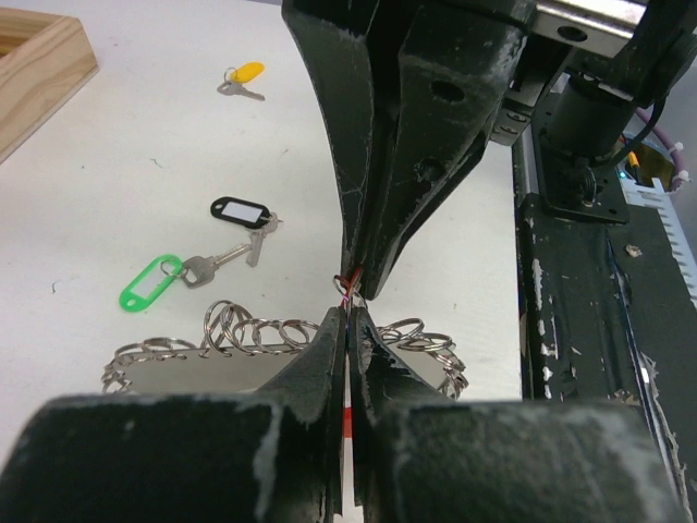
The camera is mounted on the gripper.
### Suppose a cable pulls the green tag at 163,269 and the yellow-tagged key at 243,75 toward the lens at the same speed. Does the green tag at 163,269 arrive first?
yes

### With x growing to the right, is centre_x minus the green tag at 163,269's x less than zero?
no

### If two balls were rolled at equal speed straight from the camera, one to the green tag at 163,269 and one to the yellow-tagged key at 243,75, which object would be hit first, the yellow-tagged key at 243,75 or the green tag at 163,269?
the green tag

